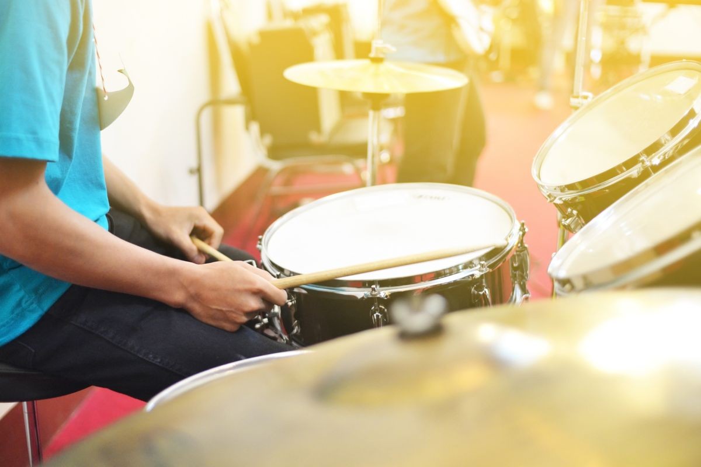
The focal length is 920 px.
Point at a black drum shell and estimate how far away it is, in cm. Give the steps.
Location: (357, 311)
Edges: (284, 323), (511, 281)
Size in pixels = sqrt((511 - 284)^2 + (323 - 281)^2) = 231 px
True size: about 31.3 cm
Depth = focal length * true size / size in pixels = 920 * 31.3 / 231 = 124.7 cm
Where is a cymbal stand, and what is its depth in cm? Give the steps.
Location: (374, 136)
Edges: (371, 185), (375, 94)
Size in pixels = sqrt((375 - 371)^2 + (185 - 94)^2) = 91 px
True size: about 18.7 cm
Depth = focal length * true size / size in pixels = 920 * 18.7 / 91 = 189.1 cm
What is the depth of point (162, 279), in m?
1.158
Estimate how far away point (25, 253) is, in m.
1.074
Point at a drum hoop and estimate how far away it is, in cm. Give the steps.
Location: (406, 279)
Edges: (260, 256), (517, 239)
Size in pixels = sqrt((517 - 260)^2 + (256 - 239)^2) = 258 px
True size: about 34.3 cm
Depth = focal length * true size / size in pixels = 920 * 34.3 / 258 = 122.3 cm
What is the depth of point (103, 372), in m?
1.155
